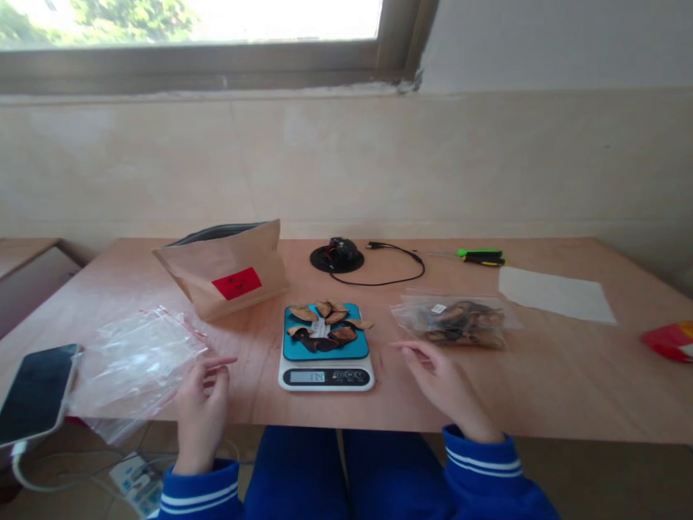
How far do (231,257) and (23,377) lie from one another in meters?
0.385

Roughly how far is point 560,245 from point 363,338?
2.163 ft

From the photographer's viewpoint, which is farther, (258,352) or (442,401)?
(258,352)

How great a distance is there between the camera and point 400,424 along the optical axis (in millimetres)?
336

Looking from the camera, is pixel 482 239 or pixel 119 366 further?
pixel 482 239

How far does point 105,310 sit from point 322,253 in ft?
1.501

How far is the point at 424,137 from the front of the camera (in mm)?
536

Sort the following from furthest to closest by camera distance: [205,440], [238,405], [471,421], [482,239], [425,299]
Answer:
[482,239] > [425,299] > [238,405] > [471,421] > [205,440]

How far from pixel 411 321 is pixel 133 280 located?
0.565m

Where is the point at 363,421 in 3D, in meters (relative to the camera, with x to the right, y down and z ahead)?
(0.020, 0.277, 0.331)

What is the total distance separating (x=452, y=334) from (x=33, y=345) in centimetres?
66.9

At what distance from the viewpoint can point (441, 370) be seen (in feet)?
1.031

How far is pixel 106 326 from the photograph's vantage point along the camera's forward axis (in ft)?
1.287

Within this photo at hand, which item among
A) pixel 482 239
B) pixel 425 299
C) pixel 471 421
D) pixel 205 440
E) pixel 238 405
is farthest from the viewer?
pixel 482 239

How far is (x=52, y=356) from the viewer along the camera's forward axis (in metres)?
0.335

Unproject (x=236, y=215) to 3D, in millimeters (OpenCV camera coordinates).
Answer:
(-270, -145, 625)

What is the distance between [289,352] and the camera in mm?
376

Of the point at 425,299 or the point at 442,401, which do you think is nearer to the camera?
the point at 442,401

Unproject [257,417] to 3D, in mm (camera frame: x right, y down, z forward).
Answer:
(-116, 273, 316)

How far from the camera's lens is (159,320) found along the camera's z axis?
0.409 metres

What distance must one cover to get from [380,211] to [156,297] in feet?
1.836

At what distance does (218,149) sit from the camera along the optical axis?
48.9cm

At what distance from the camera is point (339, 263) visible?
1.944 ft
